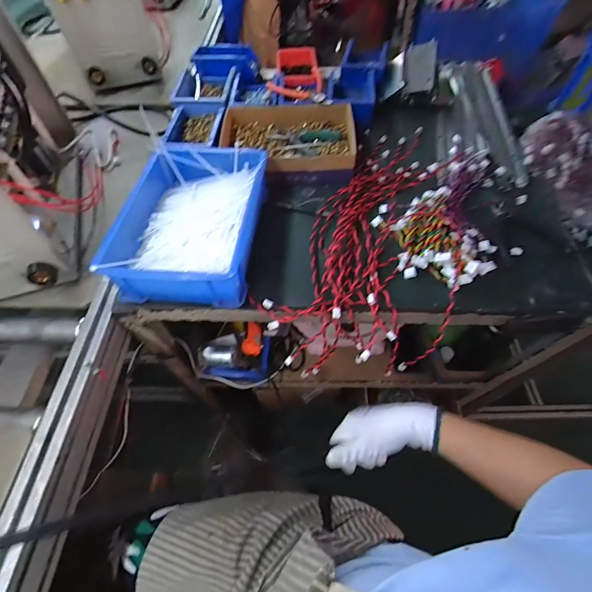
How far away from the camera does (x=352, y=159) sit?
0.636 m

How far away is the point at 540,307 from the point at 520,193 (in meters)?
0.262

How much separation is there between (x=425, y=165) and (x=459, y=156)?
6.4 centimetres

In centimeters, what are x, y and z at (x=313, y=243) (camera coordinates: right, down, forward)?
(3.0, -9.0, 57.3)

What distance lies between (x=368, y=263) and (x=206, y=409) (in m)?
0.832

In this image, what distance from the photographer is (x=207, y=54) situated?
0.811 m

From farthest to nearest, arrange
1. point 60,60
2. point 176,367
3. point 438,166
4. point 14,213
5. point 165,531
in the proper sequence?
point 60,60, point 176,367, point 438,166, point 165,531, point 14,213

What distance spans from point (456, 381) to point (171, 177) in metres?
0.790

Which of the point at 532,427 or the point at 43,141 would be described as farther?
the point at 532,427

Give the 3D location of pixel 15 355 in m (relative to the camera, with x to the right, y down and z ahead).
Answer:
(-0.632, 0.134, 0.741)

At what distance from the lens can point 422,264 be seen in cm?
53.2

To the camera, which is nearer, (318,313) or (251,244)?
(318,313)

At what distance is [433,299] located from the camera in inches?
20.07

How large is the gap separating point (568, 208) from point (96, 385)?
35.68 inches

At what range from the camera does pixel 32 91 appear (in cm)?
67.4

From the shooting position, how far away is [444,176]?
652mm

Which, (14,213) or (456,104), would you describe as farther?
(456,104)

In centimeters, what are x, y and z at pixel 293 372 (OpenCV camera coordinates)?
(-0.7, 19.9, 85.7)

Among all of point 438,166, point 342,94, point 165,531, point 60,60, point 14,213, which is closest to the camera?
point 14,213

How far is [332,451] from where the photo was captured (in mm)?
456

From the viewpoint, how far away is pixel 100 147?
76.7 cm

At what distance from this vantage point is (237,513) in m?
0.507

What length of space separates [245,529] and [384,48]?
1.072 m
